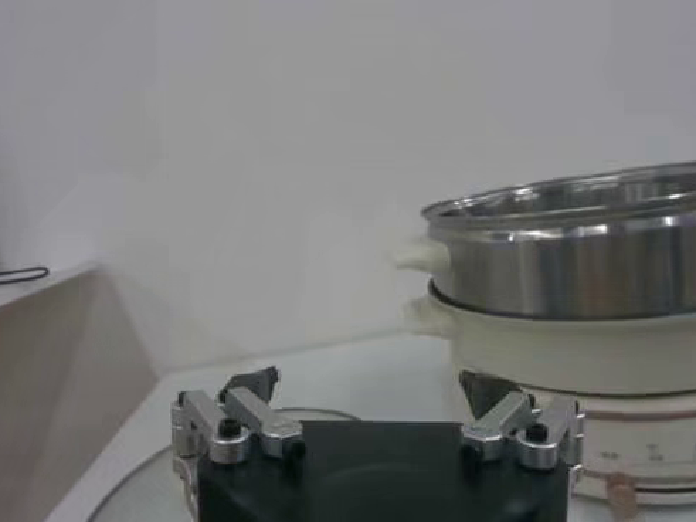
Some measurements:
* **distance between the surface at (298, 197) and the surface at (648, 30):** 58.0 cm
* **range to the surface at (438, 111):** 71.0 cm
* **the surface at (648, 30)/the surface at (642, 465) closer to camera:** the surface at (642, 465)
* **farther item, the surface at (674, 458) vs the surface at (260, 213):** the surface at (260, 213)
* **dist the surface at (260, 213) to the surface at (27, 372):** 47.1 cm
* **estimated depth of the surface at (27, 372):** 76.7 cm
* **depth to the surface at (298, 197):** 72.8 cm
